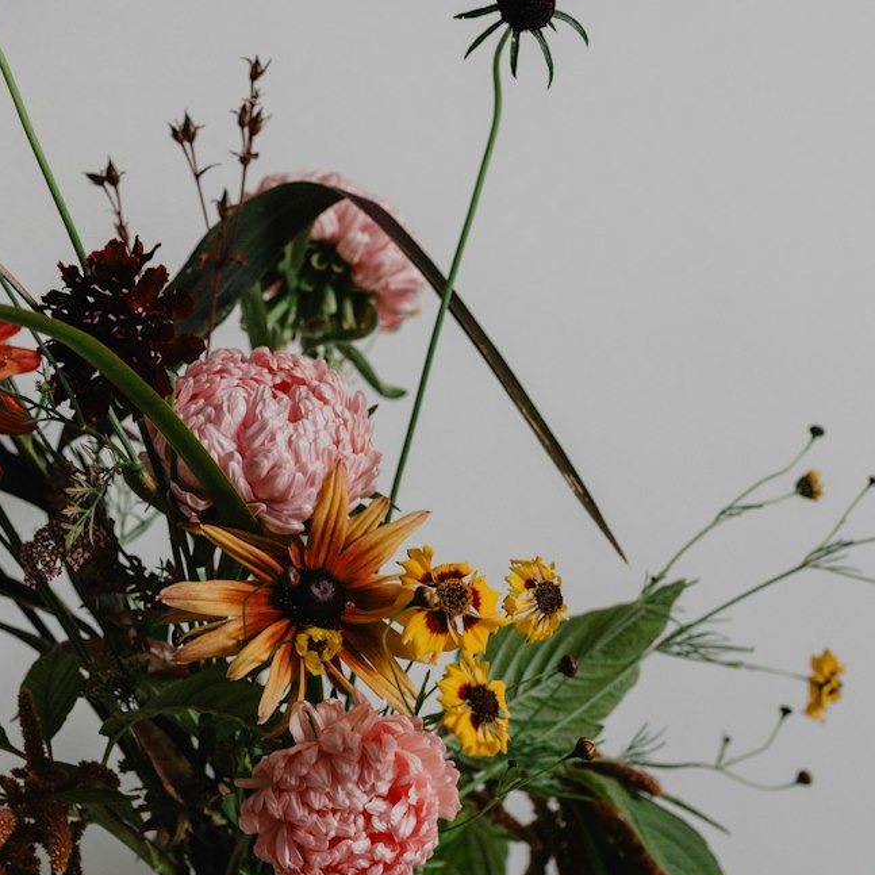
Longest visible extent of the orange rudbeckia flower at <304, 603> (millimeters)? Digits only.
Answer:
103
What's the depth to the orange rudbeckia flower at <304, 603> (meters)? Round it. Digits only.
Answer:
0.87
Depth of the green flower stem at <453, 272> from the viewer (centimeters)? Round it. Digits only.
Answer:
94
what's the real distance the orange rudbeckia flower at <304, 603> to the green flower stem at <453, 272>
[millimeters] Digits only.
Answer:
161
